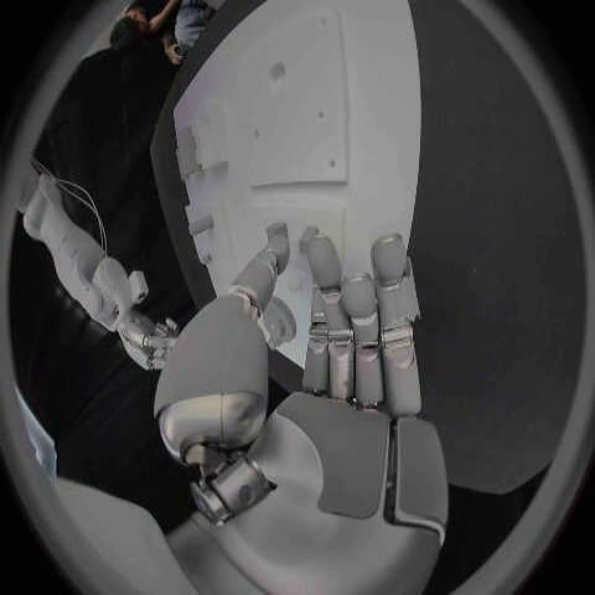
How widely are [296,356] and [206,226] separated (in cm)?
22.6

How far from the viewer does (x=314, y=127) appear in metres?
0.100

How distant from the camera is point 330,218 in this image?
5.03 inches

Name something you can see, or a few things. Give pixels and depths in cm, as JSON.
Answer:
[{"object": "board", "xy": [322, 112], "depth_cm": 9.2}]

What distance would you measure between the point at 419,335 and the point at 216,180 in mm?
303

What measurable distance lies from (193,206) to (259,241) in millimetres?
205

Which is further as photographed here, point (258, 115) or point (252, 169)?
point (252, 169)

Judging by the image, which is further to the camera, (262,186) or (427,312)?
(262,186)

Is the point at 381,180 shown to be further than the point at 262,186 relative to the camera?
No

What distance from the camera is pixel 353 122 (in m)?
0.090

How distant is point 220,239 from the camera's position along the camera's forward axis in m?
0.255

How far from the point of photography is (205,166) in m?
0.181

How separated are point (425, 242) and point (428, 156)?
0.162 feet

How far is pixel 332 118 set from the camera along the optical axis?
9.0 centimetres

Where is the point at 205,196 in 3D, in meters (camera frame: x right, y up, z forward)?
(-0.165, 0.142, 0.243)

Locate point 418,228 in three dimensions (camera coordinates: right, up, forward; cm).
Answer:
(8.7, 4.1, 10.0)

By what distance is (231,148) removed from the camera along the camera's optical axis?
0.533ft

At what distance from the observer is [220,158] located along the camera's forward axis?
17.0 centimetres
